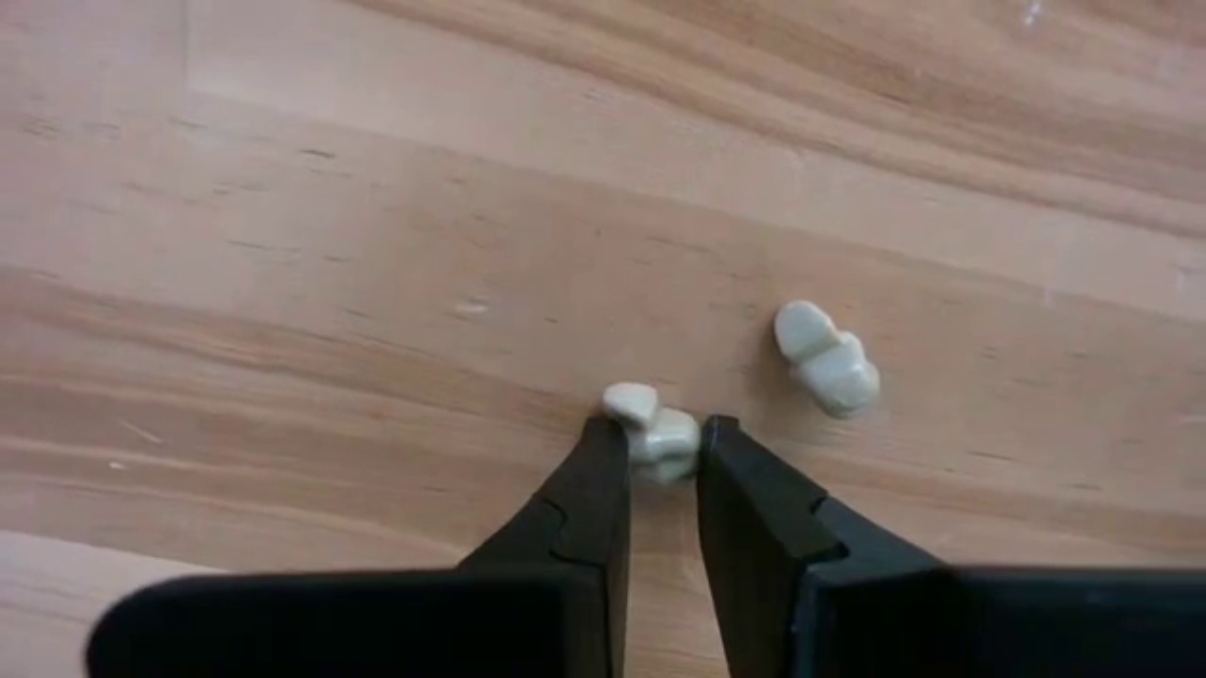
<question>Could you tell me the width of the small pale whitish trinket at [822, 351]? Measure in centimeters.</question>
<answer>1.1 cm.</answer>
